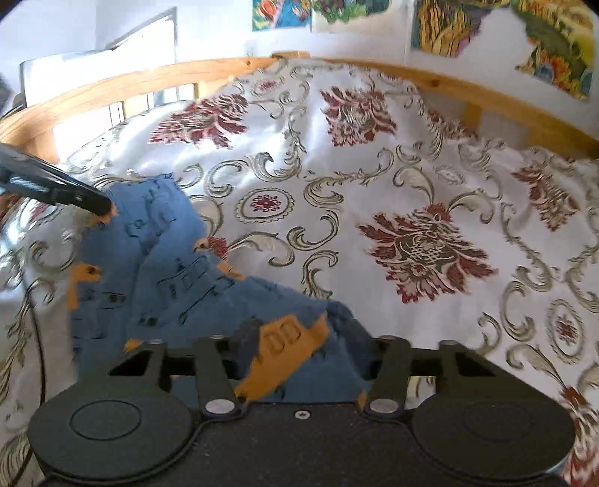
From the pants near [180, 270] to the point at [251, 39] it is 959 mm.
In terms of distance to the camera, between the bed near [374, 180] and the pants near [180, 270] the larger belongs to the bed.
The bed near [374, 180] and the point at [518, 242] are 242 mm apart.
